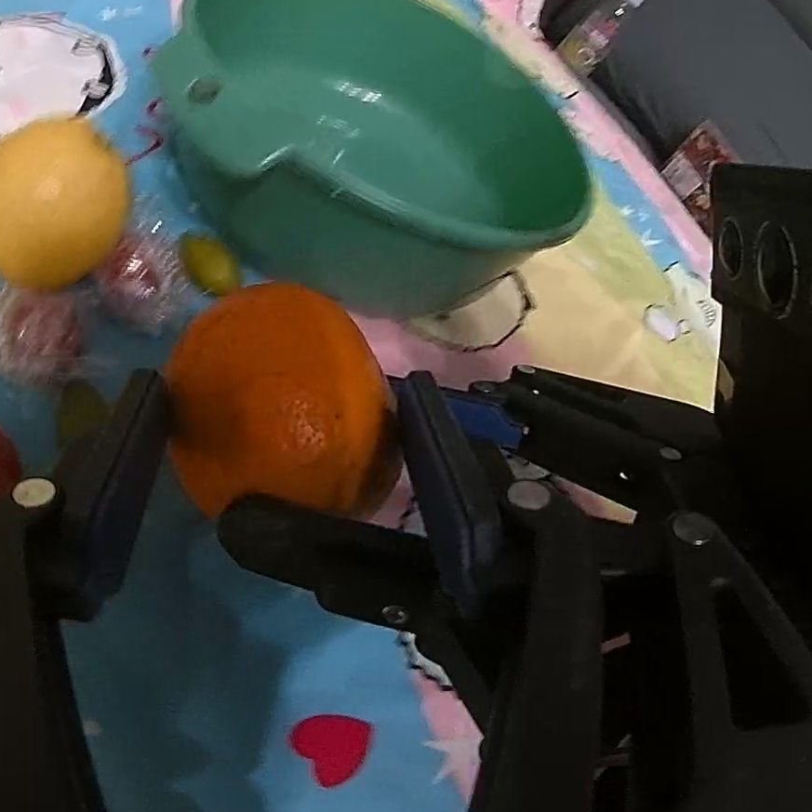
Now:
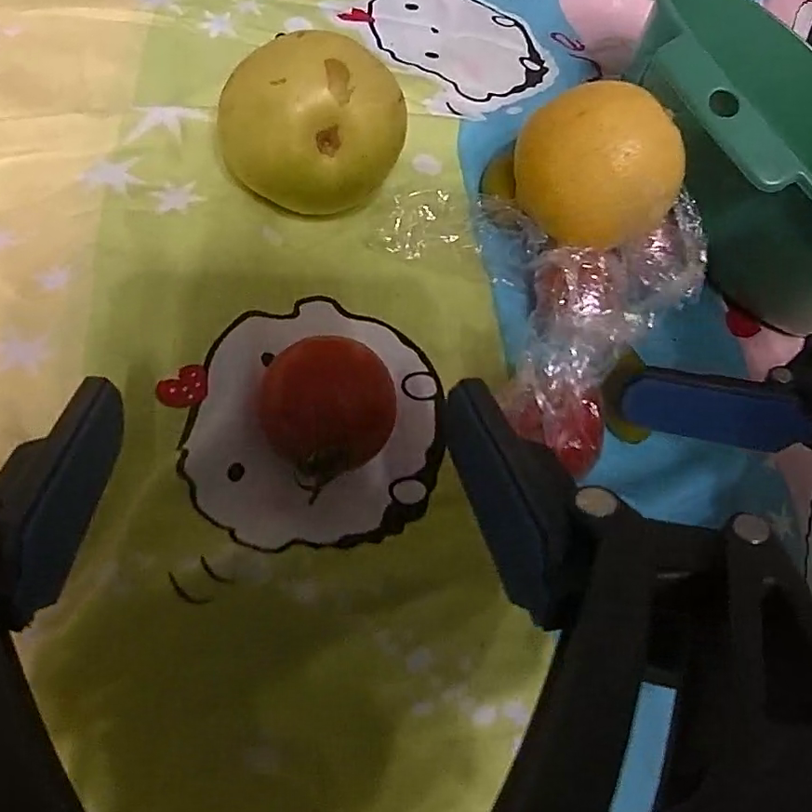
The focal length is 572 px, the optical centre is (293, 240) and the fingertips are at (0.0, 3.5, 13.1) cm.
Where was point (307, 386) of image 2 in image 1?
out of view
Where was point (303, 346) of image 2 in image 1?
out of view
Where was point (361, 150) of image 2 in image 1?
out of view
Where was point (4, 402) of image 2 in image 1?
out of view
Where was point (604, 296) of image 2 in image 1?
[42, 333]
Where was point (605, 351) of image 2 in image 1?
[57, 386]
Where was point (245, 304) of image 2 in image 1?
out of view
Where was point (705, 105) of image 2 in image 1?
[183, 100]
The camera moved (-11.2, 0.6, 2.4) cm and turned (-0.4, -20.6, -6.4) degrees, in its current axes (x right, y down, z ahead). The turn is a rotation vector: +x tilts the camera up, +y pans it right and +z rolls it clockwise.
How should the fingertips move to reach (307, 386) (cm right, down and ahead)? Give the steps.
In image 1: out of view, so can't triangulate
Estimated depth ≈ 12.3 cm
Right of the camera = (x - centre x) * depth / focal length = (307 - 293) * 12.3 / 572 = 0.3 cm
Down from the camera = (y - centre y) * depth / focal length = (386 - 240) * 12.3 / 572 = 3.1 cm
Offset = (right, down, depth) - fingertips = (0.3, 3.1, 12.3) - (0.0, 3.5, 13.1) = (0.3, -0.4, -0.8) cm
Would the fingertips close on that exact spot? yes
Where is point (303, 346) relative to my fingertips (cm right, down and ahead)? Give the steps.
In image 1: out of view, so can't triangulate
Estimated depth ≈ 13.1 cm
Right of the camera = (x - centre x) * depth / focal length = (303 - 293) * 13.1 / 572 = 0.2 cm
Down from the camera = (y - centre y) * depth / focal length = (346 - 240) * 13.1 / 572 = 2.4 cm
Offset = (right, down, depth) - fingertips = (0.2, 2.4, 13.1) - (0.0, 3.5, 13.1) = (0.2, -1.1, 0.0) cm
Would the fingertips close on that exact spot? yes
